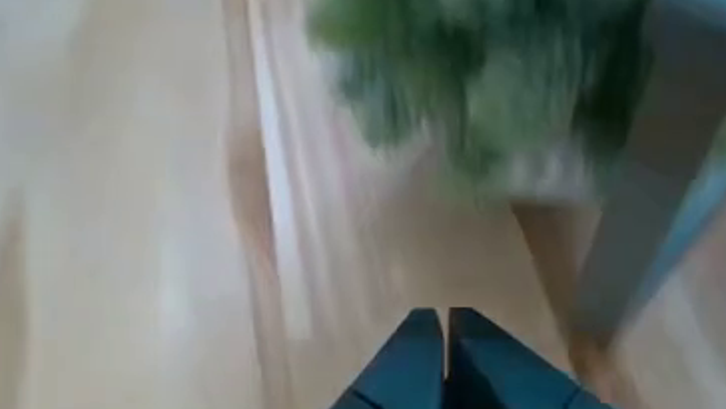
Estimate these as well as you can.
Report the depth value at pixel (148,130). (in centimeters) 27.9 cm or so.
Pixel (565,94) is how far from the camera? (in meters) It's roughly 0.129 m from the lens.
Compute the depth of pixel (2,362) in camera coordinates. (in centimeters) 22.9 cm or so.
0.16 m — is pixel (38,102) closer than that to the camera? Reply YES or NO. NO
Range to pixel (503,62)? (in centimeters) Roughly 12.7 cm from the viewpoint.
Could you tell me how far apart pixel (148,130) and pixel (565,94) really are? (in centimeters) ~20.0 cm
